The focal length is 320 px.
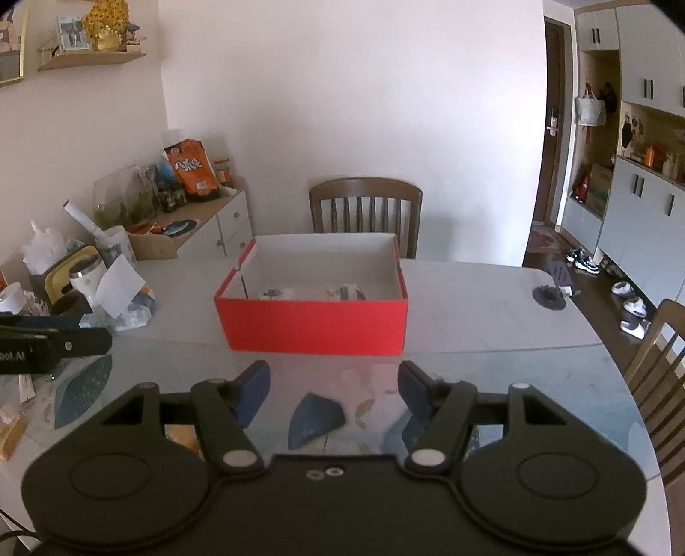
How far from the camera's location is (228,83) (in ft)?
3.406

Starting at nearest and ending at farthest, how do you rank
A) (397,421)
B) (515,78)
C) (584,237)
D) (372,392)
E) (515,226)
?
(397,421), (372,392), (515,78), (515,226), (584,237)

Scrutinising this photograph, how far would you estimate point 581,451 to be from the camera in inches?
1.88

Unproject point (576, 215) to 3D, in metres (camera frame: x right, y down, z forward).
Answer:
(2.171, -0.702, 2.226)

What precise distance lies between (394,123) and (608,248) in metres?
2.101

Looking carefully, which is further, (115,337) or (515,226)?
(515,226)

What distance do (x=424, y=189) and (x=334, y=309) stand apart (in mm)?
994

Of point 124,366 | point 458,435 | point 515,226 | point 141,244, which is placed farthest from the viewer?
point 515,226

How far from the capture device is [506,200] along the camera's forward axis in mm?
1207

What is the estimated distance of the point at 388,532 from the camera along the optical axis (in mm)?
39

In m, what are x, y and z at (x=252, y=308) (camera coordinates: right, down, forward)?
(-0.119, 0.022, 0.443)

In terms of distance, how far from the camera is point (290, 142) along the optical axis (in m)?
1.179

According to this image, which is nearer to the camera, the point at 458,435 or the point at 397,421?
the point at 458,435

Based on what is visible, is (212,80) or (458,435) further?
(212,80)

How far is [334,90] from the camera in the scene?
1.043m

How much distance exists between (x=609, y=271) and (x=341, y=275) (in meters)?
2.571

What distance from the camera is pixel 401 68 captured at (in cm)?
96.3

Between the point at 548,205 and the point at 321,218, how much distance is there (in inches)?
103.19

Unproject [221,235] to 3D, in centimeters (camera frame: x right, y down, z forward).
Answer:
(-41.4, -21.1, 109.5)

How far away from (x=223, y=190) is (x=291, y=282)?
2.273 ft

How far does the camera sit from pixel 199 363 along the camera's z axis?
480mm

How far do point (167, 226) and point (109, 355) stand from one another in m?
0.565

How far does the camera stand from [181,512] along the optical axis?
0.039 metres
